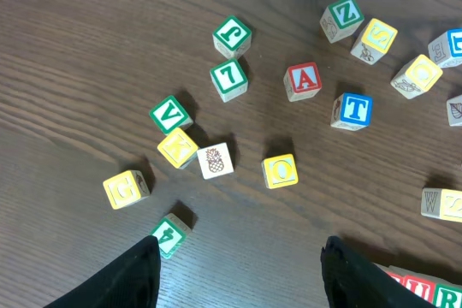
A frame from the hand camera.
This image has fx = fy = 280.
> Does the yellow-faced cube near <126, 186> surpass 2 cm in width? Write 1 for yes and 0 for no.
1
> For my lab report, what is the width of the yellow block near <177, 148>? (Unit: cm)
~3.1 cm
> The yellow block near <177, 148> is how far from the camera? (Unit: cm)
~27.4 cm
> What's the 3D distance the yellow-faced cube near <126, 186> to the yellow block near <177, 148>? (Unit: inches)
~2.5 in
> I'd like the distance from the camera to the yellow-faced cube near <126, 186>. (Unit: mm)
~271 mm
